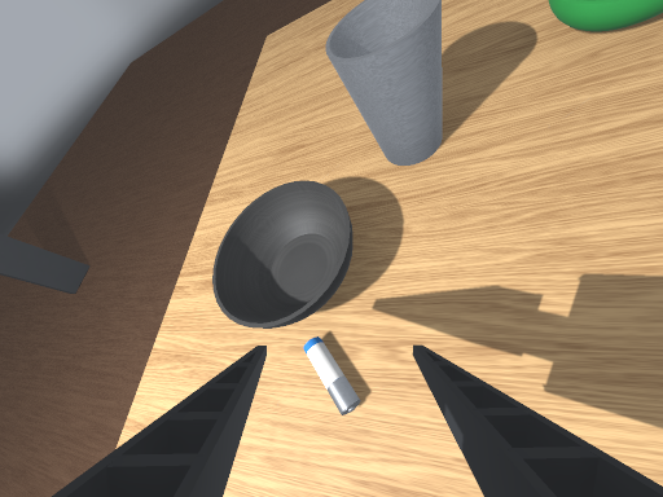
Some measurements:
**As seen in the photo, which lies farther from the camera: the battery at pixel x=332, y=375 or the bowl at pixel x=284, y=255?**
the bowl

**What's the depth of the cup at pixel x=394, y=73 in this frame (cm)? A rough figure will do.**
Approximately 17 cm.

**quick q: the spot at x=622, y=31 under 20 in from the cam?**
Yes

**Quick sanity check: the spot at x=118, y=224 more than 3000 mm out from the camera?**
No

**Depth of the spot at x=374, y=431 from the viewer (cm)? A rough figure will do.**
I'd estimate 17 cm.

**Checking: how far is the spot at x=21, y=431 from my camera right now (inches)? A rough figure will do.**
Looks like 55 in.

